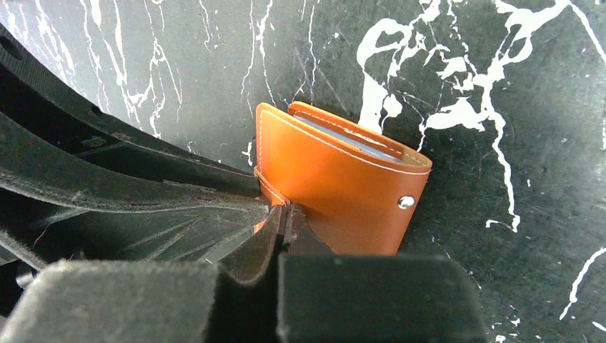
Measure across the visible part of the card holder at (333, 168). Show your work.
True size ≈ 8.0 cm
Opposite edges: (256, 149), (410, 216)
Size in pixels = √((410 - 256)² + (216 - 149)²) = 168 px
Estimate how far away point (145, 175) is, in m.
0.133
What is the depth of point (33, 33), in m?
0.302
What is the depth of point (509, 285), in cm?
12.2
